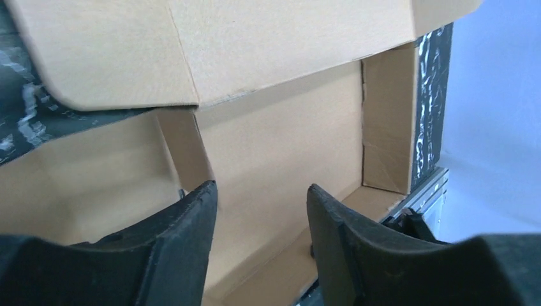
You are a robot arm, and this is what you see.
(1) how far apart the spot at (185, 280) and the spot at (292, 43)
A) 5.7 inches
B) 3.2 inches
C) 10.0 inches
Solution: A)
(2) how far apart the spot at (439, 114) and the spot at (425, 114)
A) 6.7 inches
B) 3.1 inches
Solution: B)
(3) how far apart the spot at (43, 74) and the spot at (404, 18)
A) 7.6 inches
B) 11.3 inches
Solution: B)
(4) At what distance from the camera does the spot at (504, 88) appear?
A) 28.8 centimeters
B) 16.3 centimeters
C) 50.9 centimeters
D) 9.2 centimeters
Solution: C)
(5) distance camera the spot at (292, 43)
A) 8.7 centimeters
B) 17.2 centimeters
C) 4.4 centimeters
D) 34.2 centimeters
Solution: B)
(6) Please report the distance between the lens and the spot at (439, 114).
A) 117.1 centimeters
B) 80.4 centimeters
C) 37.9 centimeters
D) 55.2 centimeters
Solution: D)
